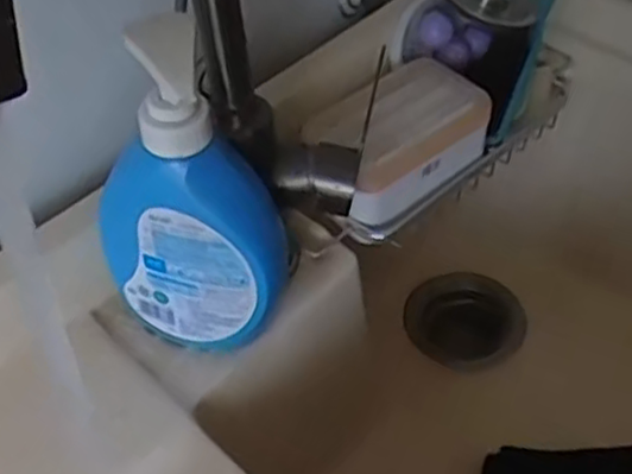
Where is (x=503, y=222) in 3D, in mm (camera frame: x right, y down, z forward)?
(174, -13, 748)

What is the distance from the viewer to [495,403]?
2.312 ft

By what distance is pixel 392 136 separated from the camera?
56.4 centimetres

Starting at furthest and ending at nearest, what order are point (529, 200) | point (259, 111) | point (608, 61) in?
1. point (529, 200)
2. point (608, 61)
3. point (259, 111)

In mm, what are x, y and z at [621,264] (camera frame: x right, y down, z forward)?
(277, 25, 727)

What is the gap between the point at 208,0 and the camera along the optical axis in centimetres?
38.4

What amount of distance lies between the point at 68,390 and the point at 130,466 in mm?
63

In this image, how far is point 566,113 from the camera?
0.660m

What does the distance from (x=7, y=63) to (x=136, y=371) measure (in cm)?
30.8

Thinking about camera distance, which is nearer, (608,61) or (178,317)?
(178,317)

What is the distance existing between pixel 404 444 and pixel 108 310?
31.9 cm

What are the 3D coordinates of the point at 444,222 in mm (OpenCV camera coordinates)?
(122, -14, 763)

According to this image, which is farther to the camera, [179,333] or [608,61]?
[608,61]

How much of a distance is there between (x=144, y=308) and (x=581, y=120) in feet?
1.285

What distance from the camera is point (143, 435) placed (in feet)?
1.505

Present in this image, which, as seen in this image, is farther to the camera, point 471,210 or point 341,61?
point 471,210

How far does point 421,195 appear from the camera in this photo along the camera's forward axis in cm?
56.0

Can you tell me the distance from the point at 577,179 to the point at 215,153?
1.329ft

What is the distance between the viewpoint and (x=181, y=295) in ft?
1.515

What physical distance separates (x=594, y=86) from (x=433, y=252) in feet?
0.720

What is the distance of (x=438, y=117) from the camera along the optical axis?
22.47 inches

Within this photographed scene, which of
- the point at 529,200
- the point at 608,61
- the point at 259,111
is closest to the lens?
the point at 259,111

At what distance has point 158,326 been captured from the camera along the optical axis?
49.0cm
